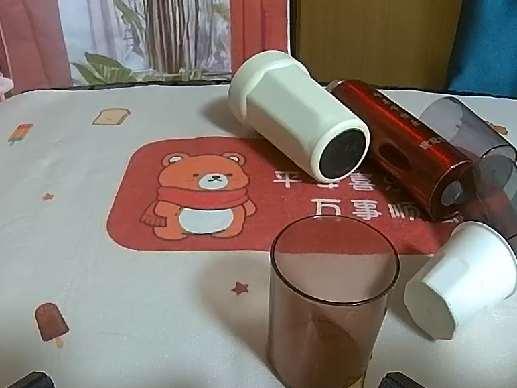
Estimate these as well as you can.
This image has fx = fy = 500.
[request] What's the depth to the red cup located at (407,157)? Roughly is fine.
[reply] About 41 cm
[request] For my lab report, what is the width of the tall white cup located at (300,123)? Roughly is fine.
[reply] About 7 cm
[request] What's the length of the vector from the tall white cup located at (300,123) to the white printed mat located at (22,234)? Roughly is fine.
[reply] About 26 cm
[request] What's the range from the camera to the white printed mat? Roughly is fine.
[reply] About 42 cm
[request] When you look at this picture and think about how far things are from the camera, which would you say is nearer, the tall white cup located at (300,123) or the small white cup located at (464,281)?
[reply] The small white cup
